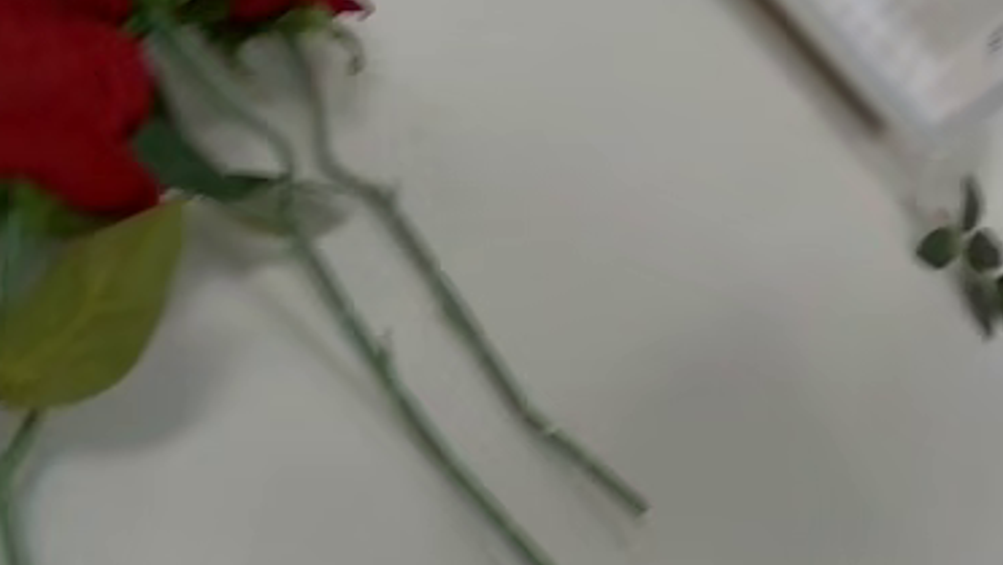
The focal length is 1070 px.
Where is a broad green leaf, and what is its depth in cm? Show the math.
Position in the image: (98, 309)
Opposite edges: (4, 398), (181, 228)
Apparent size = sqrt((181 - 4)^2 + (398 - 228)^2) = 245 px
Real size: about 6.6 cm
Depth = focal length * real size / apparent size = 1070 * 6.6 / 245 = 28.8 cm
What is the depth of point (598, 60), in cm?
59.4
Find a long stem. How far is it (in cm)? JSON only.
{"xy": [387, 206], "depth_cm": 43.7}
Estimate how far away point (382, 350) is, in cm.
39.6
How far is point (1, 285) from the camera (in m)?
0.30
